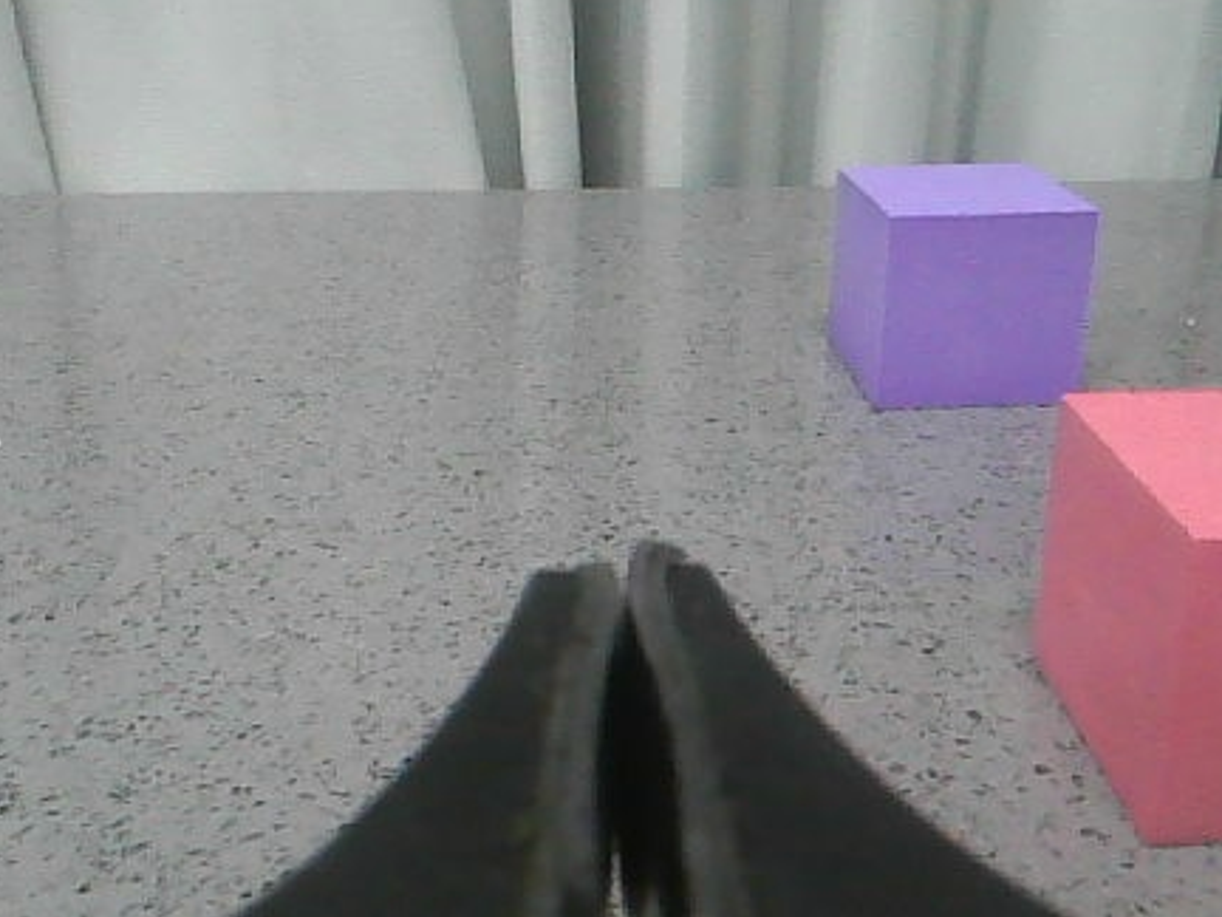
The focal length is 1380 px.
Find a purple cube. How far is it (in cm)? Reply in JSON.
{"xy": [963, 258], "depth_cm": 39.5}
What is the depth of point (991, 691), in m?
0.278
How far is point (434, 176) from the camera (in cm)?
65.9
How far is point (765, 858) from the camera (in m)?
0.072
